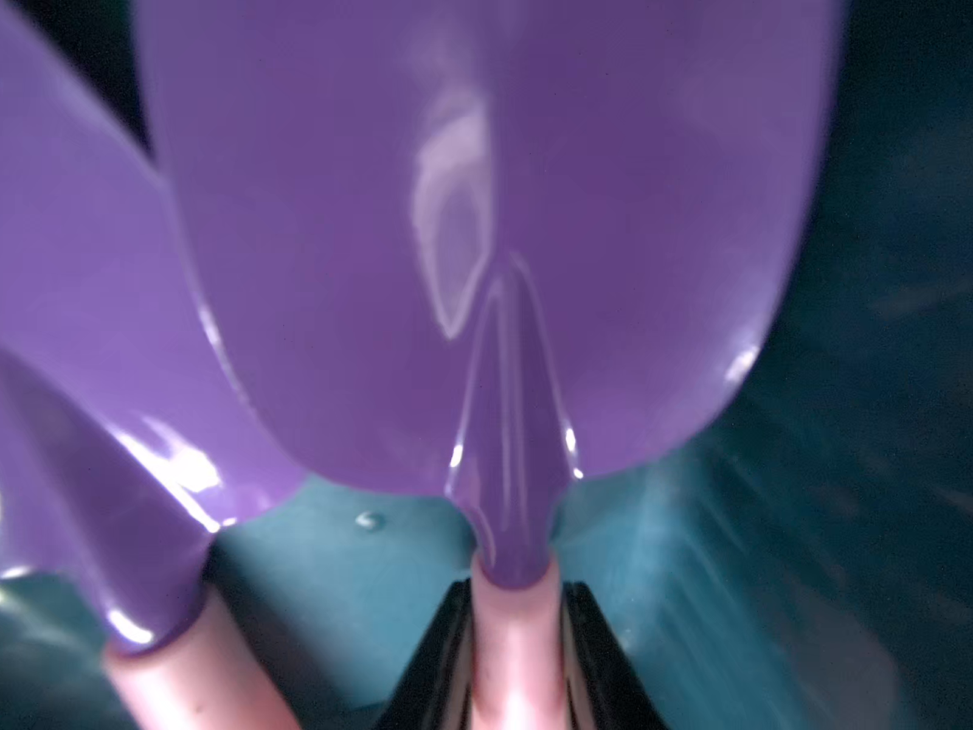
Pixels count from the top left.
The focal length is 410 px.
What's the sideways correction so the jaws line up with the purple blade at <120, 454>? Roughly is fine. 7 centimetres to the left
